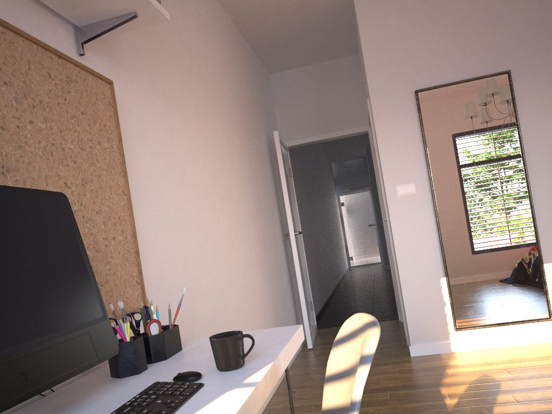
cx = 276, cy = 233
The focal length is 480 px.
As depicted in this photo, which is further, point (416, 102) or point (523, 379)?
point (416, 102)

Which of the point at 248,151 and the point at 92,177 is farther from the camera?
the point at 248,151

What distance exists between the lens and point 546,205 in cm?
349

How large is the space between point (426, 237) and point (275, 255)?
1.27 metres

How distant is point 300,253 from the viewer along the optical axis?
4.90m

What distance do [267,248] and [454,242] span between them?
57.1 inches

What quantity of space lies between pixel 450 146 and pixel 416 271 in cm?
98

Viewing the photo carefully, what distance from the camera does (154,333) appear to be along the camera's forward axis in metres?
1.38

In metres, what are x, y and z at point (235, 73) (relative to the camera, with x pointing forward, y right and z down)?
(3.81, -0.32, -1.28)

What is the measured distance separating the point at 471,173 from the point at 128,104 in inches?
104

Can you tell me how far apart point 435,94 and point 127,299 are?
295 cm

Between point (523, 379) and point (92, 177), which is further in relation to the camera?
point (523, 379)

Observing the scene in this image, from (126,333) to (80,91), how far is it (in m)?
0.78

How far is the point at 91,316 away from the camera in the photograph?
110 centimetres

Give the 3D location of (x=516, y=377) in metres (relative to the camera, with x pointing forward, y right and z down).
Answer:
(2.88, 1.45, 0.87)

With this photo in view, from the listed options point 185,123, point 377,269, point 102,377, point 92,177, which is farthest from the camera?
point 377,269

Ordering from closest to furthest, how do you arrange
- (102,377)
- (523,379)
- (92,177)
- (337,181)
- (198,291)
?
(102,377) < (92,177) < (198,291) < (523,379) < (337,181)

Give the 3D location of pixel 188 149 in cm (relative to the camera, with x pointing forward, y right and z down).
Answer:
(251, -46, -44)

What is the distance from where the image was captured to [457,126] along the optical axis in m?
3.59

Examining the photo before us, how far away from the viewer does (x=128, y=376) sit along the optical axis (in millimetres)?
1224

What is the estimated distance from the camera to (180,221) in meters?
2.25

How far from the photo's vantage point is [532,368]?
2.99 m

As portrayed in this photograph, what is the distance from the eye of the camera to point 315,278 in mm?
6342
